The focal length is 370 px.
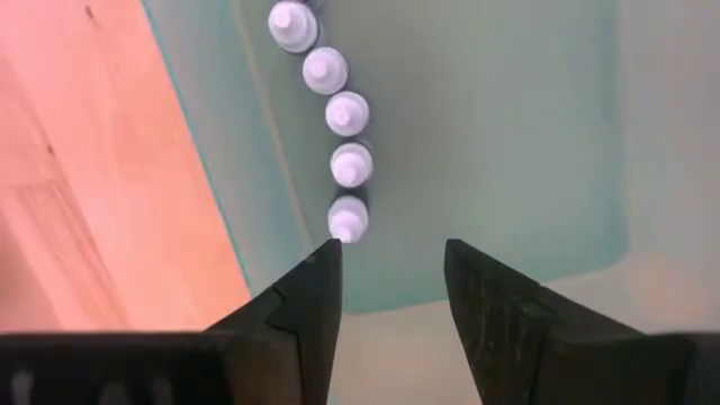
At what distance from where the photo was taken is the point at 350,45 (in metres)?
0.170

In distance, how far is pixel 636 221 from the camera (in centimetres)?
18.8

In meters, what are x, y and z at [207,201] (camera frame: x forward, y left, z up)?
(0.198, 0.081, 0.001)

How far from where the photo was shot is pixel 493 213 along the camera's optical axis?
0.626ft

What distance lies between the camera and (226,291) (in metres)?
0.214

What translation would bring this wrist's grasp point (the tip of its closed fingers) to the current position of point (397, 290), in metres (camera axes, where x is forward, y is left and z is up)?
(0.099, -0.012, -0.031)

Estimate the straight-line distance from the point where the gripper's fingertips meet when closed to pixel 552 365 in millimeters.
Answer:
57

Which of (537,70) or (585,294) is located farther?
(585,294)

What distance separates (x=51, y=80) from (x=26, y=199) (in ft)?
0.232

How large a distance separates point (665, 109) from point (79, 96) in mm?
287

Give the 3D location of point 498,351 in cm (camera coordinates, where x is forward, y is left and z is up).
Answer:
(7.4, -2.9, -3.0)

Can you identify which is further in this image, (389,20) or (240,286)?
(240,286)

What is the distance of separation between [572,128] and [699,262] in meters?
0.109

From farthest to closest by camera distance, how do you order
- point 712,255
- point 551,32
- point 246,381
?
1. point 712,255
2. point 551,32
3. point 246,381

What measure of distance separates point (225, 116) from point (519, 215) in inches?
6.25

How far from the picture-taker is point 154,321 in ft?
0.734

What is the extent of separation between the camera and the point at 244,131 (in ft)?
0.607

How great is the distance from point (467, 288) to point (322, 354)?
0.122 ft

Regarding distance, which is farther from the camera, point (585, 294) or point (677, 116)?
point (585, 294)

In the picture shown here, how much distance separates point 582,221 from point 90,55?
0.858 feet

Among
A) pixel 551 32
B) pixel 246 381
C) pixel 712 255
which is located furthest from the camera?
pixel 712 255

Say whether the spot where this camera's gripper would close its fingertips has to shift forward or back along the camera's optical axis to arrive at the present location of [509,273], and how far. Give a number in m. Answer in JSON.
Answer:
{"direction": "back", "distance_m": 0.029}

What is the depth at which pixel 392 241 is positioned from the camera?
199mm

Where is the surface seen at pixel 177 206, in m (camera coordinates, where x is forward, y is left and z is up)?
(0.200, 0.099, -0.002)

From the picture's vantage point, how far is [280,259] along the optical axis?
206mm

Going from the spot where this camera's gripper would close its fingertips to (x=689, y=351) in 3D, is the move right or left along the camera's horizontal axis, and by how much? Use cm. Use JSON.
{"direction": "right", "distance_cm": 2.2}

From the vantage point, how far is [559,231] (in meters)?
0.192
